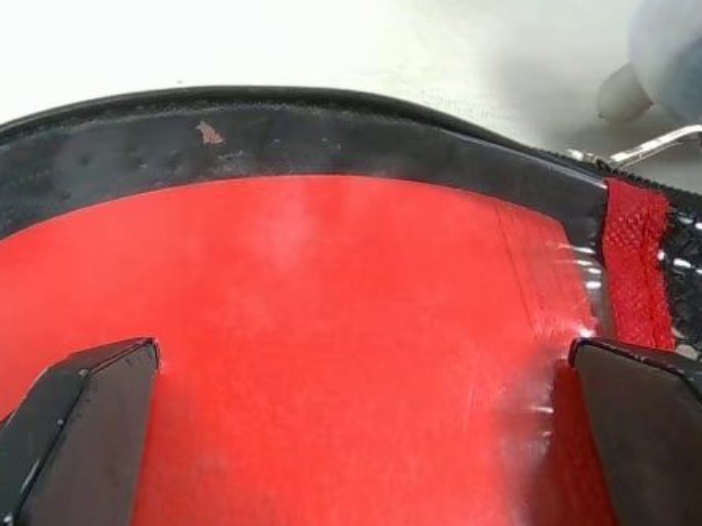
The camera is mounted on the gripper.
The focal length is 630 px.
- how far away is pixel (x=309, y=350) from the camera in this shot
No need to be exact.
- 11 cm.
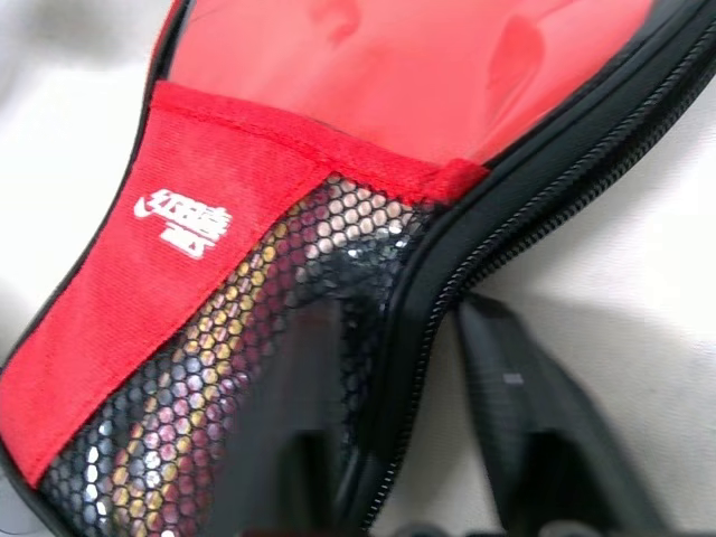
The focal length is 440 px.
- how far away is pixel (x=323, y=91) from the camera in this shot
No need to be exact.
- 12 cm.
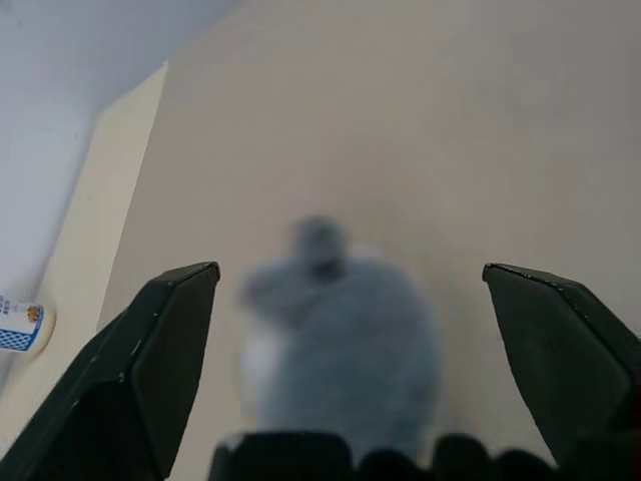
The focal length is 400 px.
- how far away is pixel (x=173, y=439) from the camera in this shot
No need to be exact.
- 7 cm.
